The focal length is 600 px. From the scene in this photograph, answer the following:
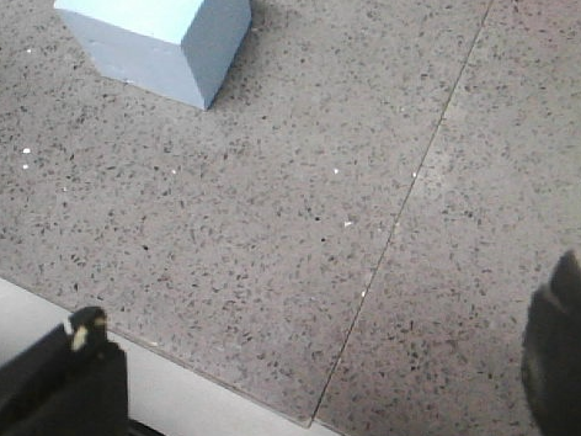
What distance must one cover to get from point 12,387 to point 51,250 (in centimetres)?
21.6

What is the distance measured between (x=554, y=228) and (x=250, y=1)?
0.194 meters

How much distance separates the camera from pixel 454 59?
307mm

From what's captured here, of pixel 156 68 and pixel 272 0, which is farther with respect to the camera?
pixel 272 0

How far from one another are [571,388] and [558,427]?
1.0cm

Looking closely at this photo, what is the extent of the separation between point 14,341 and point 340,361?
0.145 meters

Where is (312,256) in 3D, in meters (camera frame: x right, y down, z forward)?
(0.010, 0.018, 0.281)

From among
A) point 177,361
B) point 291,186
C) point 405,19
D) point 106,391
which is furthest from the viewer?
point 405,19

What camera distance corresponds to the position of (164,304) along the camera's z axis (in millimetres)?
279

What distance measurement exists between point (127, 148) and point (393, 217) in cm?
13.5

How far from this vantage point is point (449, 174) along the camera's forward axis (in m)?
0.289

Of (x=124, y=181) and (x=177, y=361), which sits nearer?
(x=177, y=361)

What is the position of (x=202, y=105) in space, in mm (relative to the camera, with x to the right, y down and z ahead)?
(-44, -56, 301)

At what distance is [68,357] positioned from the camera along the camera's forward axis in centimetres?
9.7

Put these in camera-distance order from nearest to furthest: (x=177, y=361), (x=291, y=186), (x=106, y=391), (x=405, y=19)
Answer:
(x=106, y=391) < (x=177, y=361) < (x=291, y=186) < (x=405, y=19)

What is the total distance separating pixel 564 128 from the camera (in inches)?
11.50

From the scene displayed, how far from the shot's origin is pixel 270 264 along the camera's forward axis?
28.1cm

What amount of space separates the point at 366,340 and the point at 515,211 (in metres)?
0.092

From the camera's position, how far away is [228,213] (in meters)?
0.290

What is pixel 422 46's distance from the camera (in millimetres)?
311

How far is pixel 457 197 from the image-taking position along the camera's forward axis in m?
0.285

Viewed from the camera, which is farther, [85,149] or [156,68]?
[85,149]

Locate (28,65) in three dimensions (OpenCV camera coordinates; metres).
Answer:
(-0.137, -0.080, 0.321)
